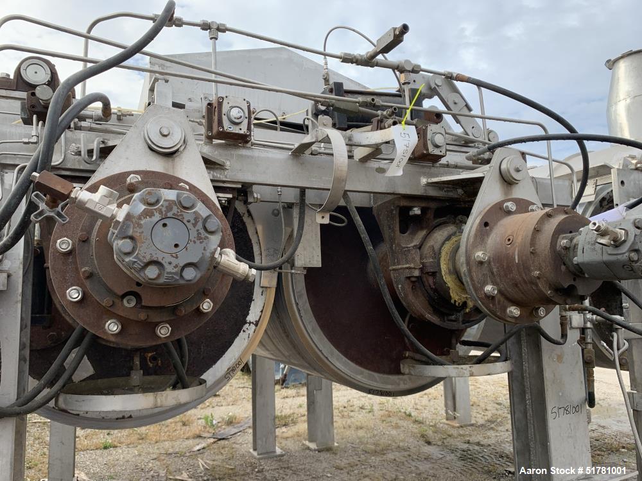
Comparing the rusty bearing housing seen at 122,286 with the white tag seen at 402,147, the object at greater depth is the white tag.
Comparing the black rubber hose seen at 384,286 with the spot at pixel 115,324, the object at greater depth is the black rubber hose seen at 384,286.
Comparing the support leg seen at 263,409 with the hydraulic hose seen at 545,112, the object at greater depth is the support leg.
